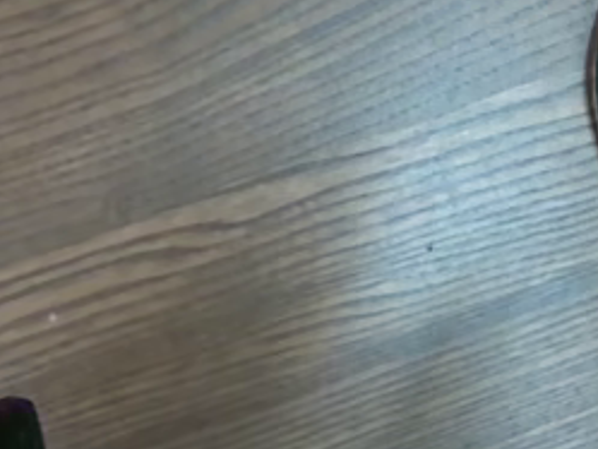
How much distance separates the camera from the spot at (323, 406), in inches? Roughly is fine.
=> 11
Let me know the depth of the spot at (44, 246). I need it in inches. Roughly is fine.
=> 12
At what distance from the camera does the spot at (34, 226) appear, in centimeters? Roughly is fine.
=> 30
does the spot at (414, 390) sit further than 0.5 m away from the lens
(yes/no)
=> No.
